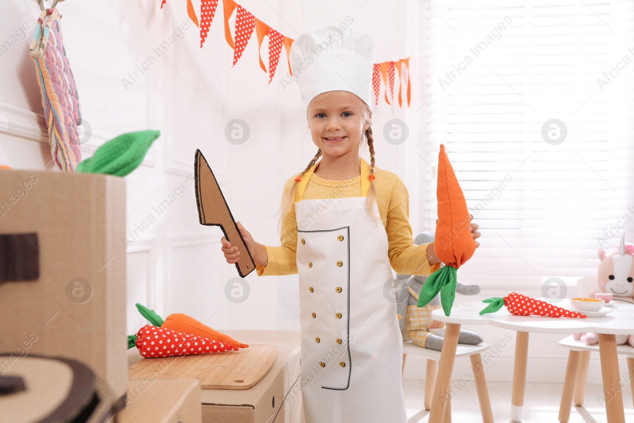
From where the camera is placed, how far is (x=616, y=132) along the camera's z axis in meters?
2.26

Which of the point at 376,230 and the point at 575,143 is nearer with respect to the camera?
the point at 376,230

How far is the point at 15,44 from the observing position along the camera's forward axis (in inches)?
30.3

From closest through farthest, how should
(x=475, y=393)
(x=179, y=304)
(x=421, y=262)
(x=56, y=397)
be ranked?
(x=56, y=397) → (x=421, y=262) → (x=179, y=304) → (x=475, y=393)

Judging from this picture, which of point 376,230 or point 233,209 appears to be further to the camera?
point 233,209

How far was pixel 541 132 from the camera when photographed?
2275mm

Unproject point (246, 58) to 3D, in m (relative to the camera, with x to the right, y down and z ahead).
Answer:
(-0.35, -0.77, 2.17)

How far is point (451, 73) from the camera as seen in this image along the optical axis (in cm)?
232

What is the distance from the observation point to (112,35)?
114 cm

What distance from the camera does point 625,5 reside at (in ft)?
7.38

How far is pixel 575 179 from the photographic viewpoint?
2.27 meters

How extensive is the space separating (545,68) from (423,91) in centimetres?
64

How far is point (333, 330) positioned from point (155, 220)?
2.43 ft

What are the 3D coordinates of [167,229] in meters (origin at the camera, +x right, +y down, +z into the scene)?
(-0.51, 0.06, 1.47)

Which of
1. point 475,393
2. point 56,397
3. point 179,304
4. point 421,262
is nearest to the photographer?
point 56,397

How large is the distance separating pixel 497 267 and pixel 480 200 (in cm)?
37

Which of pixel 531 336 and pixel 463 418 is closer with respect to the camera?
pixel 463 418

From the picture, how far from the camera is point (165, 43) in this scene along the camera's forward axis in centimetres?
148

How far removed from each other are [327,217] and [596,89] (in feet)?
6.68

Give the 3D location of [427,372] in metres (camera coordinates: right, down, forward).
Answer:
(0.48, 0.70, 1.87)

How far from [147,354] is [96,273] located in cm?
73

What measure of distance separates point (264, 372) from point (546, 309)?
1076 millimetres

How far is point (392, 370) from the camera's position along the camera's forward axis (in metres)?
0.97
